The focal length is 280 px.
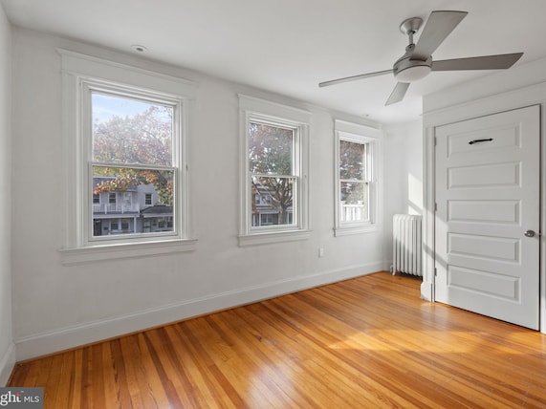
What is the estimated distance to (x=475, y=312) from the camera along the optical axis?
309 cm

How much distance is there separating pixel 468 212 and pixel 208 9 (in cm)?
325

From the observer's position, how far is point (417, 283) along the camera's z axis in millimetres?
4223

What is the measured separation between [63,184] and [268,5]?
217cm

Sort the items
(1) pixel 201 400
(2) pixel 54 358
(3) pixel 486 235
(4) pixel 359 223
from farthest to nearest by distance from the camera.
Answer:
1. (4) pixel 359 223
2. (3) pixel 486 235
3. (2) pixel 54 358
4. (1) pixel 201 400

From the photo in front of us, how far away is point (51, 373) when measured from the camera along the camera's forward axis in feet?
7.01

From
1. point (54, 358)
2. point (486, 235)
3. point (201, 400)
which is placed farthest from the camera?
point (486, 235)

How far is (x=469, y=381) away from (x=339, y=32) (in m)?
2.78

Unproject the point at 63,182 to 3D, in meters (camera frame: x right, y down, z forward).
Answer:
(-1.75, -0.19, 2.45)

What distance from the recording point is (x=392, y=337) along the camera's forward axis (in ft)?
8.42

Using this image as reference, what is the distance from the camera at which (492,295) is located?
2.96m

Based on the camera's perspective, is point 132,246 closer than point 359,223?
Yes

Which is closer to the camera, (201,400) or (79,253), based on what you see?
(201,400)

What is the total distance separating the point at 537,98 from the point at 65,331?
4767 millimetres

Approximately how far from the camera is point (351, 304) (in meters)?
3.41

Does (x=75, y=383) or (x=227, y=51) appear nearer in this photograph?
(x=75, y=383)

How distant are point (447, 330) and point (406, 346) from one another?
0.62 metres

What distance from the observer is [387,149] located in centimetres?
499

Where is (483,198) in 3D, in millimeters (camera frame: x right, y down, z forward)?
(2297, -68, 3011)

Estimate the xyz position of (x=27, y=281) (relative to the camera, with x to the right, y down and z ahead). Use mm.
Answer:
(-1945, 610, 2326)

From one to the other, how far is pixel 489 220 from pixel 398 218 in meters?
1.70

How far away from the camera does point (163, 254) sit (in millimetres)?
2932

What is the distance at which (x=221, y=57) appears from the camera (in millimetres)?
2752
